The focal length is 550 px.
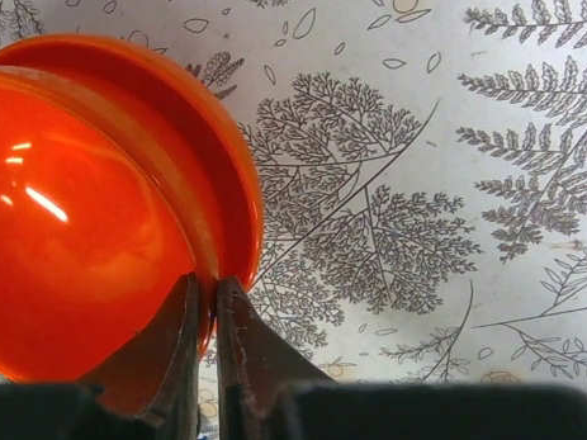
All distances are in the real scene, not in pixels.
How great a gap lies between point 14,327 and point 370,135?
0.142 meters

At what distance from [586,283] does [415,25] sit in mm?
111

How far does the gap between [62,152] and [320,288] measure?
12.0cm

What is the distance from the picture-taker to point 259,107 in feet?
0.664

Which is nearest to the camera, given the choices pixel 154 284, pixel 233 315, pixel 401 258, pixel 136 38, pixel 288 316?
pixel 233 315

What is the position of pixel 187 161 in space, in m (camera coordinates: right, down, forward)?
(-0.027, -0.015, 0.138)

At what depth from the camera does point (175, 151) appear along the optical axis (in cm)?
13.6

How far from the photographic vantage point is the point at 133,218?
17.5 centimetres

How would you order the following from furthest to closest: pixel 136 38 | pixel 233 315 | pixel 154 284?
1. pixel 136 38
2. pixel 154 284
3. pixel 233 315

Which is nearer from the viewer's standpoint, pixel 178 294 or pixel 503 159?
pixel 178 294

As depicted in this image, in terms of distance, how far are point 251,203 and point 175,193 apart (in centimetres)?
2.9

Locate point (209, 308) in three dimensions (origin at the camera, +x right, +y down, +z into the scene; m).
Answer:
(-0.017, 0.018, 0.112)

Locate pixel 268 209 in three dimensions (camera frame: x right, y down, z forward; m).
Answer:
(-0.011, -0.004, 0.222)

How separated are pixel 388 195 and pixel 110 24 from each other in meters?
0.121

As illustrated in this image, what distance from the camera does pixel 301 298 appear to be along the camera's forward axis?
0.239m

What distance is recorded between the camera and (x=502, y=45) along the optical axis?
0.588ft

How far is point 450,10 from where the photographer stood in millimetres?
177

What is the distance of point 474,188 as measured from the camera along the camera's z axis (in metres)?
0.203

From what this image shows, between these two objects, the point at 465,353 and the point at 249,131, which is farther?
the point at 465,353

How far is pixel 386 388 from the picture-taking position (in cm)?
3.5

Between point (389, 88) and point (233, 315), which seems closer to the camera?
point (233, 315)

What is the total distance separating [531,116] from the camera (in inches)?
7.40

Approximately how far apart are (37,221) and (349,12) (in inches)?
4.92
